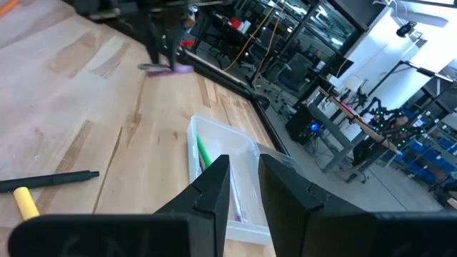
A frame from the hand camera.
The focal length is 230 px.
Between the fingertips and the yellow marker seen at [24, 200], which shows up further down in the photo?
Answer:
The yellow marker seen at [24, 200]
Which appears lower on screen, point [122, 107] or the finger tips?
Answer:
The finger tips
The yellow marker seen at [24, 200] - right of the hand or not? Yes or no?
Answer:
No
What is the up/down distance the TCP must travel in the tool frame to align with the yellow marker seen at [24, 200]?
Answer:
Down by 63 millimetres
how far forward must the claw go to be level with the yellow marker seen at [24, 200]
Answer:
~57 millimetres
